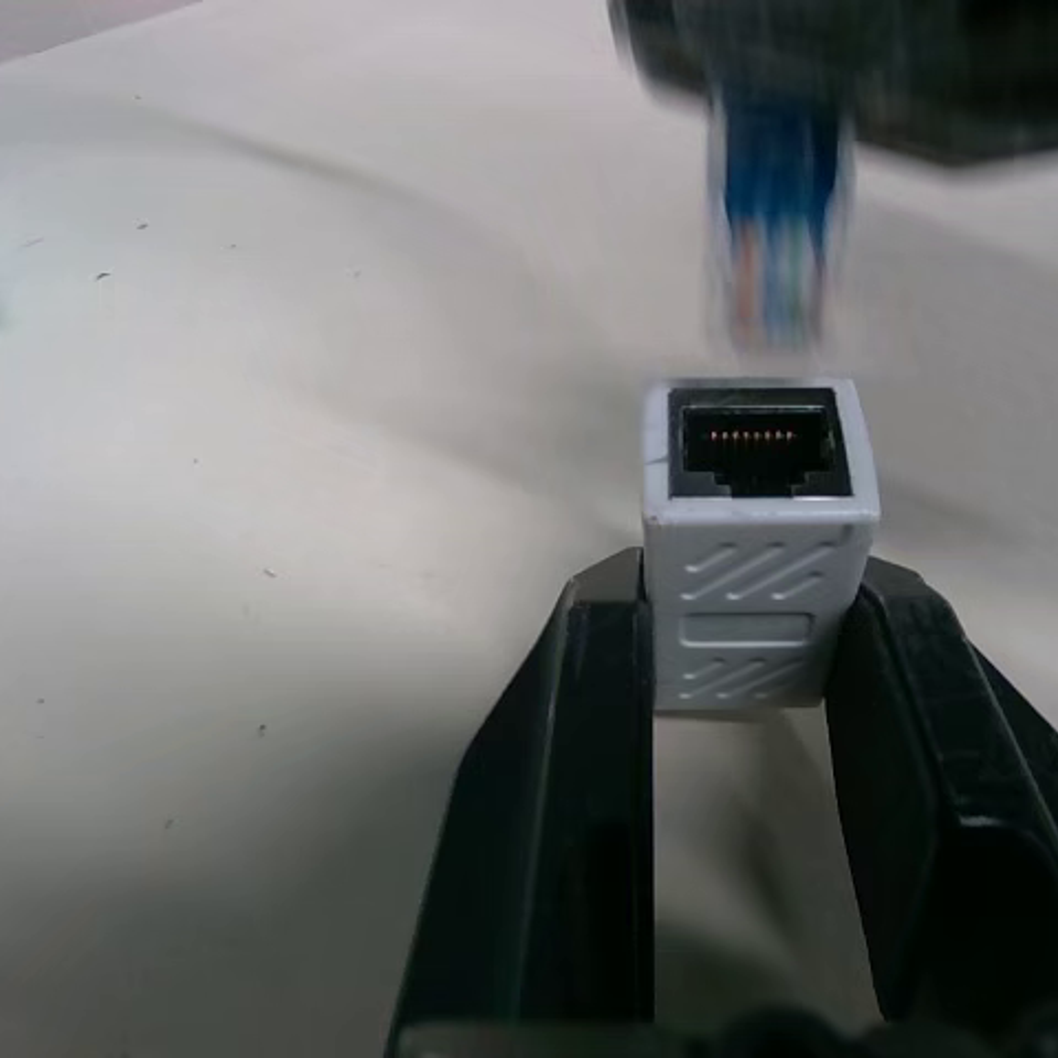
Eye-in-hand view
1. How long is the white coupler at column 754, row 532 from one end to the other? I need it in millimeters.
~36 mm
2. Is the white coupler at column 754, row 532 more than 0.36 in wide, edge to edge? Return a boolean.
True
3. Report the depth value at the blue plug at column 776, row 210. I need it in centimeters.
~7.4 cm
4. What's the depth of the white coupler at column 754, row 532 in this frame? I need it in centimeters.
~7.8 cm
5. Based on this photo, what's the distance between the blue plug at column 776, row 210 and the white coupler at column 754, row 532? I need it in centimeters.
~2.8 cm
